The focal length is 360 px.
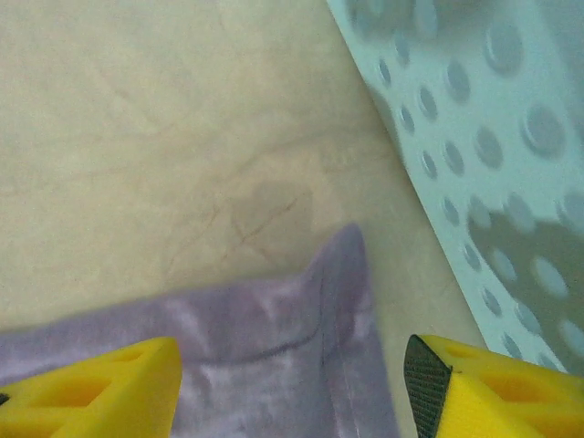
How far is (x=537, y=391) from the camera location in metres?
0.066

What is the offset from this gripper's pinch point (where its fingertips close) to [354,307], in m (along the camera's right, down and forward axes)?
(0.022, -0.004, 0.034)

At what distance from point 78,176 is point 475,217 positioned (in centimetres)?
12.5

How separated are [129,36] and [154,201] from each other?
5.7cm

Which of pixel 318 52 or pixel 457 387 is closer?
pixel 457 387

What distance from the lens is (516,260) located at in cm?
8.6

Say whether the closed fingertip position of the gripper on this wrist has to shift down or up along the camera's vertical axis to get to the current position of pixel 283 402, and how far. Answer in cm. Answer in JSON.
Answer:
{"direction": "down", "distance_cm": 3.0}

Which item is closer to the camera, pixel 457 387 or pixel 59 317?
pixel 457 387

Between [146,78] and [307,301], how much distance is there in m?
0.095

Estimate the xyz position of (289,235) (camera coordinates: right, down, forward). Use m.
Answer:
(0.001, 0.005, 0.126)

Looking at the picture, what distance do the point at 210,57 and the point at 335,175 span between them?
0.060 meters

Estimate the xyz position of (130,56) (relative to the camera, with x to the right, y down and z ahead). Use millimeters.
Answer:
(-54, -56, 122)

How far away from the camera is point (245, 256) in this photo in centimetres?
12.5

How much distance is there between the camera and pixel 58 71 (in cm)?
12.1

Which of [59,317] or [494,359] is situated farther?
[59,317]

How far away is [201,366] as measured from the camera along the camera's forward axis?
125 millimetres

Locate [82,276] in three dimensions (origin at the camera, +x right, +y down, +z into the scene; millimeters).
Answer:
(-71, 19, 123)

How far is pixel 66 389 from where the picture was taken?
0.231 ft

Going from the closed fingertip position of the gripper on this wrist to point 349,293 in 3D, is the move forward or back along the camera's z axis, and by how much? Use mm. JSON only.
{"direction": "forward", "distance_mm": 34}

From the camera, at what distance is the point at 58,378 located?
7.0cm

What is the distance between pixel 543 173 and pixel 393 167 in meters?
0.064

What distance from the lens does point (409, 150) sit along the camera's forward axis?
114mm

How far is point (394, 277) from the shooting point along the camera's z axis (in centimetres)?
12.8

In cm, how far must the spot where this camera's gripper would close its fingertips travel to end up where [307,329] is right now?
3.4

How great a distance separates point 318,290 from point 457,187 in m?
0.057
